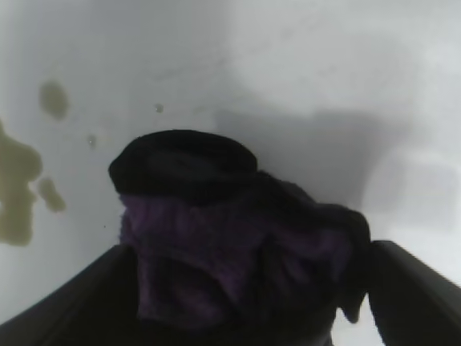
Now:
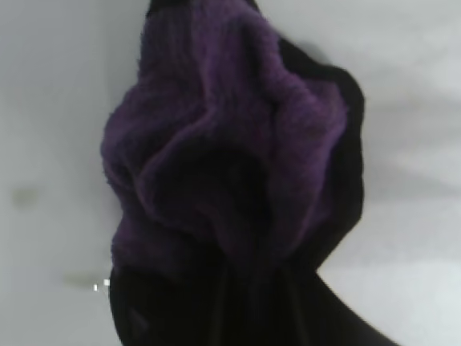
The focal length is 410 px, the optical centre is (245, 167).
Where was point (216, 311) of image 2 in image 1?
on the gripper
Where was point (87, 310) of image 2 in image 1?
[23, 261]
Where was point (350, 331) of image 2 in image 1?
on the gripper
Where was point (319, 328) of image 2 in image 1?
on the gripper
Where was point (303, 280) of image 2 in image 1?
on the gripper
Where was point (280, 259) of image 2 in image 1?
on the gripper
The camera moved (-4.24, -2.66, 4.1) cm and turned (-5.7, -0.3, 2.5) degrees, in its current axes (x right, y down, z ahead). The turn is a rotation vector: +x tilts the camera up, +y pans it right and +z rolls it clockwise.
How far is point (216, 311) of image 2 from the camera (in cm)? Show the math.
In image 1: it moves with the camera, so can't triangulate
Depth by eye ≈ 8.1 cm
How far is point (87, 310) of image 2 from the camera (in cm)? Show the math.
In image 1: (23, 261)
Lens distortion: small
Corrected for the turn = (23, 261) rotated by (5.7, 0.3, -2.5) degrees = (33, 228)
Shift in y = 228 - 310 = -82 px
Pixels from centre = 228 - 167 = 61 px
Depth = (focal length × move down - pixels from centre × move ahead) / shift = (410 × (-2.66) - 61 × 4.1) / (-82) = (-1090.6 - 250.1) / (-82) = -1340.7 / (-82) = 16.4 cm
